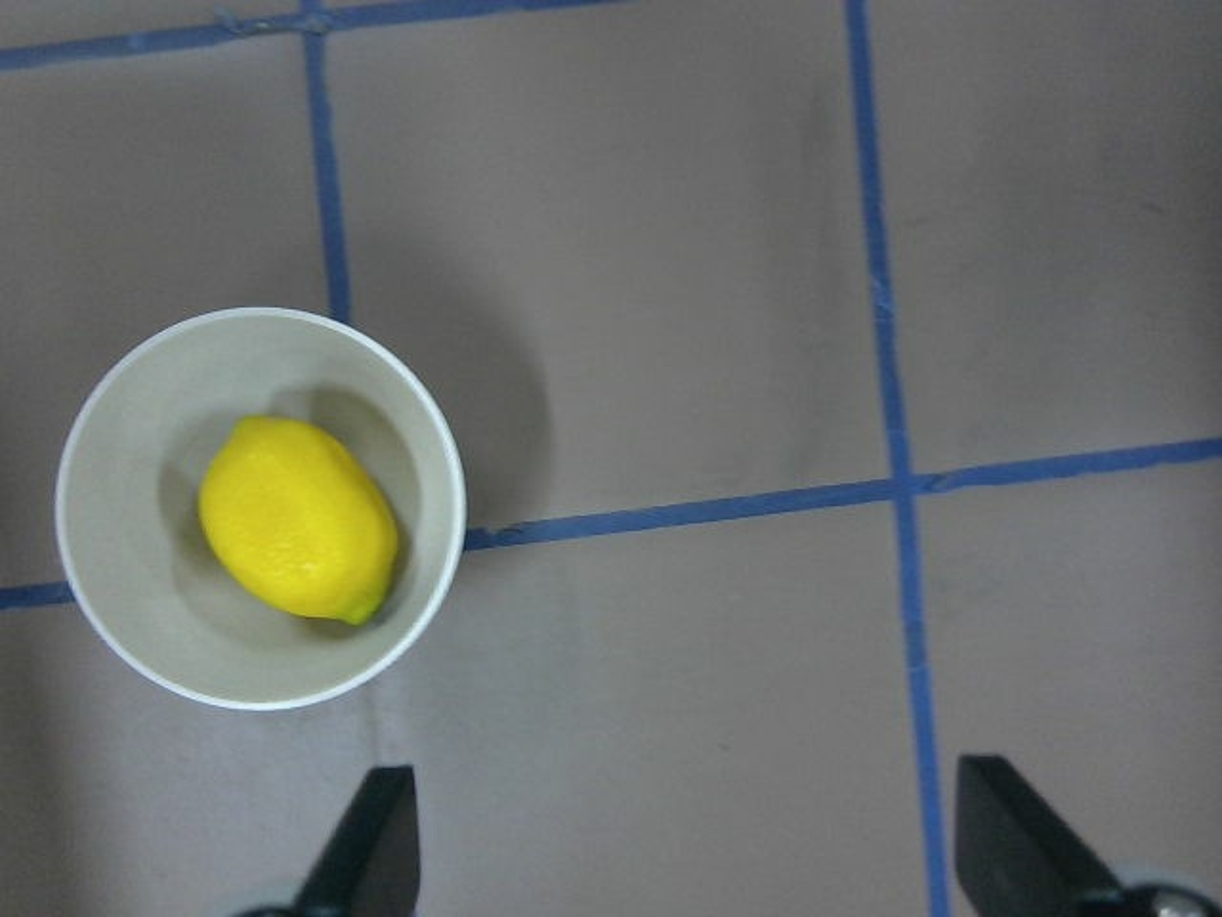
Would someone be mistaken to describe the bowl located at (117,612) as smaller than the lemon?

Yes

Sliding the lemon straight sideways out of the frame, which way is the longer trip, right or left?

Right

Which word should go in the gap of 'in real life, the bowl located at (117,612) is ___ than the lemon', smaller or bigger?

Bigger

